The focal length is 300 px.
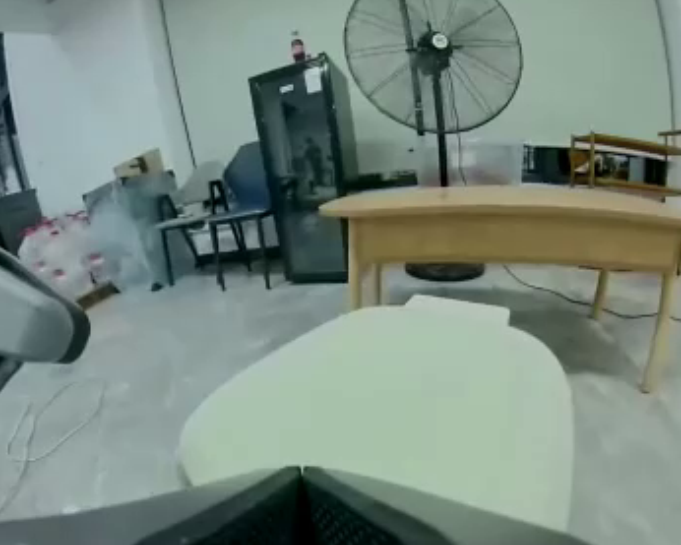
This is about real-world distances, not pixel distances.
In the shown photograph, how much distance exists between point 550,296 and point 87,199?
2.866 metres

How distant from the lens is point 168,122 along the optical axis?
2.032 m

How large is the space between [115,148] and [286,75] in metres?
1.899

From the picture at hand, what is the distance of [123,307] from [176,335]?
0.830m

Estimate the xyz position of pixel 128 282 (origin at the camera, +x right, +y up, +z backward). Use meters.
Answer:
(-1.580, -0.025, -1.925)

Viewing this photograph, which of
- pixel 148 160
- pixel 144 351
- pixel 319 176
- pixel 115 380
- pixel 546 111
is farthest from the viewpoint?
pixel 148 160

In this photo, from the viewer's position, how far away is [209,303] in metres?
1.498

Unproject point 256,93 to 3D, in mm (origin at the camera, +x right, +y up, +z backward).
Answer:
(-372, 862, -1314)

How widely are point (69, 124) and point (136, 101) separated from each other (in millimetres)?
965

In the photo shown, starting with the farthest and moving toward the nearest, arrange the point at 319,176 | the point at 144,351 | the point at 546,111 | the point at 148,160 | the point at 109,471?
the point at 148,160 → the point at 546,111 → the point at 319,176 → the point at 144,351 → the point at 109,471

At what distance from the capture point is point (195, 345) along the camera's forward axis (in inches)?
42.44

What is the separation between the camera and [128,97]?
1.950 metres

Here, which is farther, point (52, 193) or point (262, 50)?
point (52, 193)

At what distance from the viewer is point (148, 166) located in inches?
82.01

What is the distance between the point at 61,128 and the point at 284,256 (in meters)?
2.758

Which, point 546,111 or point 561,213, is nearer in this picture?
point 561,213

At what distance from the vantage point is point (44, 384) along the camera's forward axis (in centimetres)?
85.3

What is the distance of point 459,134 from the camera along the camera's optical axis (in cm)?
165.6

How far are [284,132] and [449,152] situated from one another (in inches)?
34.17

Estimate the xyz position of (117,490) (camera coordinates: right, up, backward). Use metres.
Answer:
(-0.505, -0.483, -0.448)

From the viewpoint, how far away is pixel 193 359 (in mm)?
982

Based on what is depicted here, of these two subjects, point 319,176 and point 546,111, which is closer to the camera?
point 319,176

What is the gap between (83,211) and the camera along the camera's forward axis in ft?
6.773
